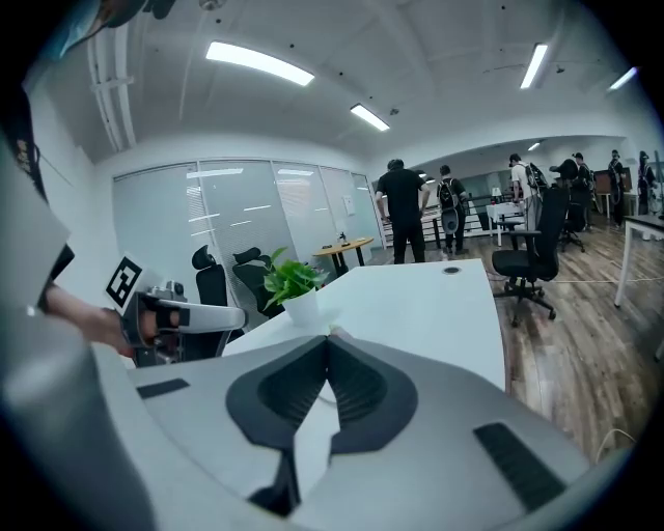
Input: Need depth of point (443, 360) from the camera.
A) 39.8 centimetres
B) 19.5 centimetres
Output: B
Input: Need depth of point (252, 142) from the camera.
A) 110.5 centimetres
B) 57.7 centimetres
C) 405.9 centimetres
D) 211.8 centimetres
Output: D
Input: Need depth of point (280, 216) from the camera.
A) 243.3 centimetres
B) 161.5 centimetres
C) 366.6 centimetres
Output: A
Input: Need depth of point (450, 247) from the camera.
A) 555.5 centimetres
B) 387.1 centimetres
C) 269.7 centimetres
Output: C
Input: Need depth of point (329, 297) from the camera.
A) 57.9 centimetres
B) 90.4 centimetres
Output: A
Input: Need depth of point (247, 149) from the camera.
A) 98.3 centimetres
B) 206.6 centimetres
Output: B
